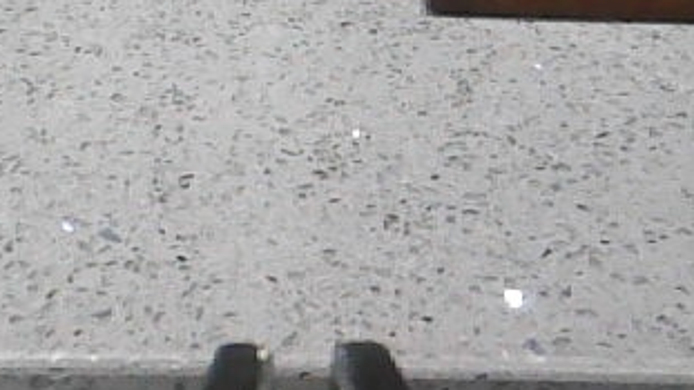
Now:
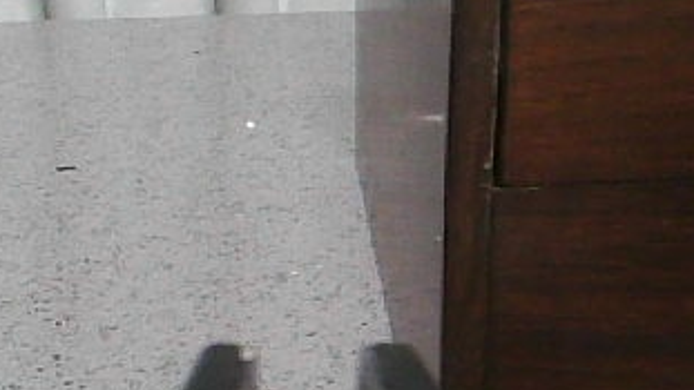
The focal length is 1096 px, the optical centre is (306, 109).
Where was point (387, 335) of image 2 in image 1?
out of view
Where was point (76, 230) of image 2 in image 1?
out of view
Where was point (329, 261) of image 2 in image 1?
out of view
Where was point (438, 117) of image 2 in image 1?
out of view
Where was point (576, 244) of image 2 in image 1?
out of view
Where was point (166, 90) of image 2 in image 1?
out of view
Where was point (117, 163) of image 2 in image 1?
out of view
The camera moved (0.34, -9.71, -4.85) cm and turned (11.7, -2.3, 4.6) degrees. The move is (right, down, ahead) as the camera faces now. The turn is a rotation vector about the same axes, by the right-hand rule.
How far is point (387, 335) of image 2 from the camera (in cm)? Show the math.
In image 1: out of view, so can't triangulate
Estimated depth ≈ 42.5 cm
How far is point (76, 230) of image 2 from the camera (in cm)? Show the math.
In image 1: out of view, so can't triangulate
Estimated depth ≈ 50.8 cm
